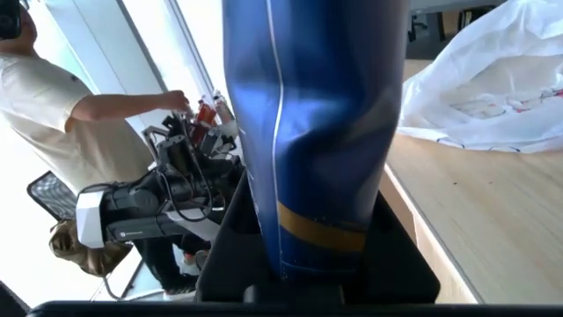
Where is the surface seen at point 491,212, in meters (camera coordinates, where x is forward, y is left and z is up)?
(0.282, -0.204, -0.052)

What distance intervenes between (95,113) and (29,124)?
0.907ft

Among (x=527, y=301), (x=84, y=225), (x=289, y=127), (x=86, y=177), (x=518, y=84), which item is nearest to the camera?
(x=289, y=127)

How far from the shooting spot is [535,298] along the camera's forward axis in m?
0.209

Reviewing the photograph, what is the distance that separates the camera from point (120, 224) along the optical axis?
0.590 m

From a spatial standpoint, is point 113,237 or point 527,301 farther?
point 113,237

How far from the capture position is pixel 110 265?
1429mm

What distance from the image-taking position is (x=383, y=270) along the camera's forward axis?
2.76 inches

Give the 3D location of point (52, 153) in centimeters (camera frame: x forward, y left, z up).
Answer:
(121.9, 95.5, 2.3)

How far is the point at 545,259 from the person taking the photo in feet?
0.748

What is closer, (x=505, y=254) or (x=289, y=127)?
(x=289, y=127)

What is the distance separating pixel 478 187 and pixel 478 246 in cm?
8.2

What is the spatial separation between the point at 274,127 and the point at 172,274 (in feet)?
5.357

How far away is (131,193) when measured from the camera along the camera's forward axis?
21.92 inches

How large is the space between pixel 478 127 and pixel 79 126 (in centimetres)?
137.1

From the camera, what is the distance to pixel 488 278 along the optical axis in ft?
0.765

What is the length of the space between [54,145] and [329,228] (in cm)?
147.7

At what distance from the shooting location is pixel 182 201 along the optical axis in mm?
538

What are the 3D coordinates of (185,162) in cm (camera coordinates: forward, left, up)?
(52.2, 17.0, -0.6)

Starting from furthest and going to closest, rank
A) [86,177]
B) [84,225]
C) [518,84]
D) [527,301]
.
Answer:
1. [86,177]
2. [84,225]
3. [518,84]
4. [527,301]

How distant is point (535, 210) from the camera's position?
0.265 metres

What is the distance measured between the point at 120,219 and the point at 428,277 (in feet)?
2.100

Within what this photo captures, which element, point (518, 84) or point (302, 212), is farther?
point (518, 84)
